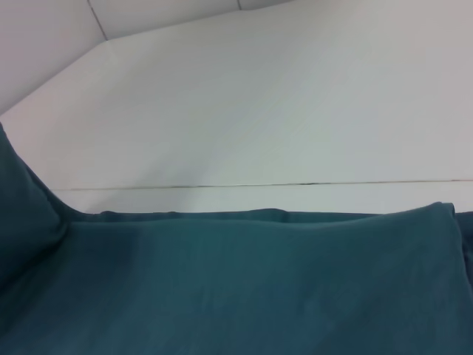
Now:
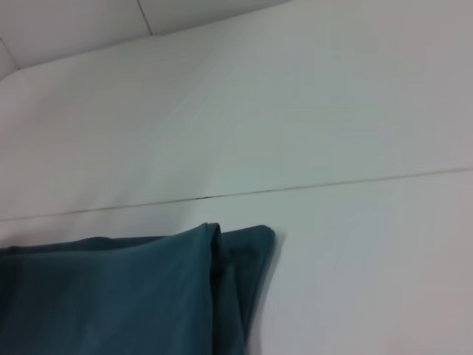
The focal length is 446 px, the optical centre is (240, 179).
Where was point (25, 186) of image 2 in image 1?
[121, 157]
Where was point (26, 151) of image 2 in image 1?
[120, 122]
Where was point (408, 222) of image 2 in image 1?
out of view
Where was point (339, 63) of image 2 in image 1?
[456, 46]
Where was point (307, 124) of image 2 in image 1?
[422, 112]
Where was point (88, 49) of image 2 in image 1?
[174, 22]
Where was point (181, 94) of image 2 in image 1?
[275, 72]
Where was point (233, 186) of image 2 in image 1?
[341, 173]
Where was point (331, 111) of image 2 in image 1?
[451, 99]
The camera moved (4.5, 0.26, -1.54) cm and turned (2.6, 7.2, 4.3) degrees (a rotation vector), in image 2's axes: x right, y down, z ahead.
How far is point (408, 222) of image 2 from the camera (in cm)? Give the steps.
In image 1: out of view, so can't triangulate
Depth by eye: about 31.3 cm
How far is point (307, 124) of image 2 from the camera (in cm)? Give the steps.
In image 1: (422, 112)
Lens distortion: small
Without the rotation = (422, 112) rotated by (-2.6, -7.2, -4.3) degrees = (354, 124)
Disparity in x = 354 - 307 = 47 px
Pixels from centre = 354 - 240 = 114 px
Depth = (focal length * move right - pixels from centre * move ahead) / disparity = (446 * 4.5 - 114 * (-1.54)) / 47 = (2007 - (-175.56)) / 47 = 2182.56 / 47 = 46.4 cm
